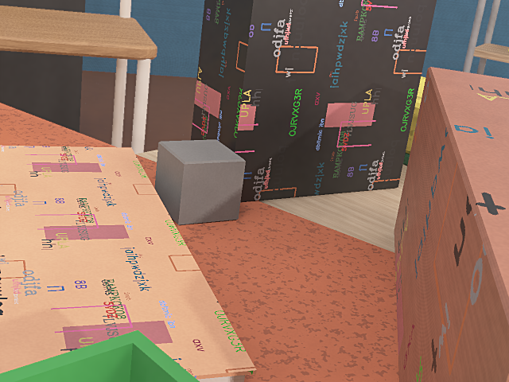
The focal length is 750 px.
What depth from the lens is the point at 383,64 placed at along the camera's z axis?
1.011 feet

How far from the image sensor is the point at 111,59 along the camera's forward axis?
3377 mm

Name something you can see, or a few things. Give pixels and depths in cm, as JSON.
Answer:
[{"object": "block", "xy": [199, 181], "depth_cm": 26.6}]

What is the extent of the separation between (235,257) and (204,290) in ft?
0.170

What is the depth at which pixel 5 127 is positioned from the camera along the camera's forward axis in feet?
1.150

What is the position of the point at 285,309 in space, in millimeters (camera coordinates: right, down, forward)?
(9, 35, 222)

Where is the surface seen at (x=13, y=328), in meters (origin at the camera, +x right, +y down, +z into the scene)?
(-0.055, 0.031, 0.171)

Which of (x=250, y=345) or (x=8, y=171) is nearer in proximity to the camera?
(x=250, y=345)

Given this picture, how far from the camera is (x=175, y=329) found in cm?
18.0

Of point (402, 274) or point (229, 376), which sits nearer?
point (229, 376)

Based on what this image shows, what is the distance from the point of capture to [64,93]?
2339mm

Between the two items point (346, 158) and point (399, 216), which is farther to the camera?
point (346, 158)

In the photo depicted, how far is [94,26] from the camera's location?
1.757m

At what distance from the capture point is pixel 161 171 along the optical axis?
0.279 meters

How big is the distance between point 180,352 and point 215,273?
0.225 ft

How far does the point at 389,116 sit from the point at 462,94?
9.4 centimetres

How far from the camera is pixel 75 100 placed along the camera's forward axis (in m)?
2.380

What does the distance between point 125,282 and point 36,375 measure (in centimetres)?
8.7
